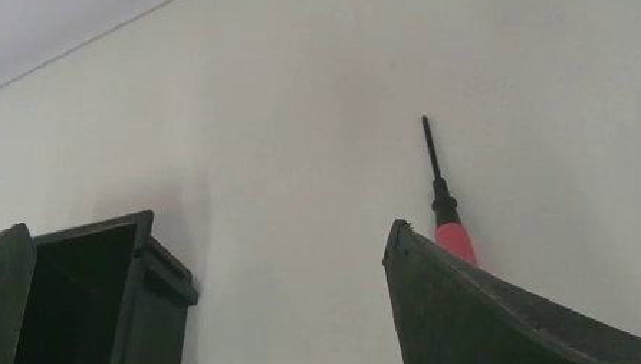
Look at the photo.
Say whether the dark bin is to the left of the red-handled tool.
Yes, the dark bin is to the left of the red-handled tool.
does point <456, 317> sit closer to the lens than point <234, 259> does
Yes.
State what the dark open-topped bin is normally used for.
It is normally used for holding or storing small items.
Which has more distance from the camera: the screwdriver at pixel <446, 209> or point <211, 75>? Use a full sentence.
Of point <211, 75> and the screwdriver at pixel <446, 209>, the one farther from the camera is point <211, 75>.
Depth of point <141, 156> minus depth of point <505, 360>? A rough figure will do. Use a full sentence.
Seen from the camera, point <141, 156> lies further off than point <505, 360> by about 45cm.
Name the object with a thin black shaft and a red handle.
A screwdriver
